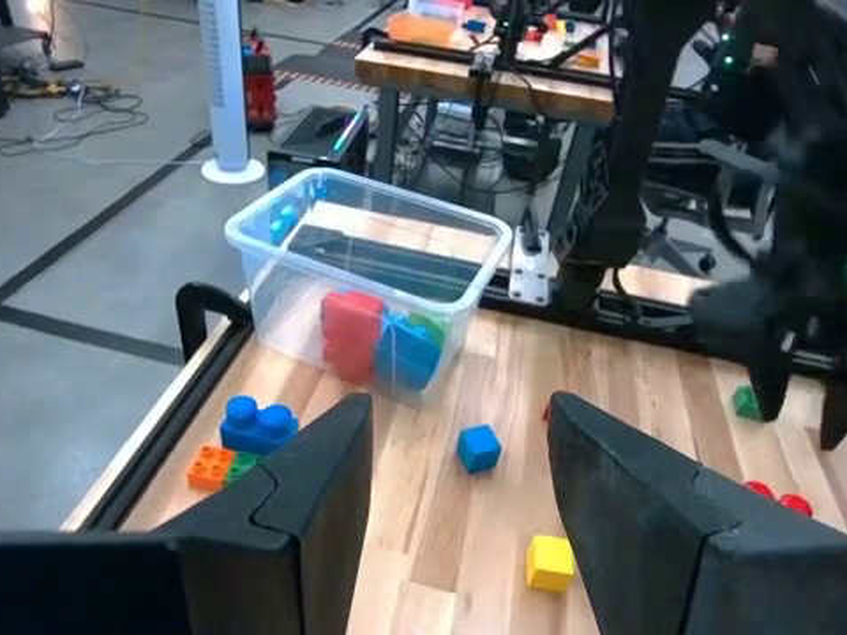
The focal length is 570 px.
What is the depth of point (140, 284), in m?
2.105
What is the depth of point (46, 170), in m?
2.725
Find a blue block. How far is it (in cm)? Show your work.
Pixel: (479, 448)
Endpoints: (472, 427), (485, 469)
Size in pixels = sqrt((485 - 472)**2 + (469 - 427)**2) = 44 px
True size ~ 4.1 cm
Depth = focal length * true size / size in pixels = 570 * 4.1 / 44 = 53.1 cm
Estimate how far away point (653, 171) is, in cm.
194.9
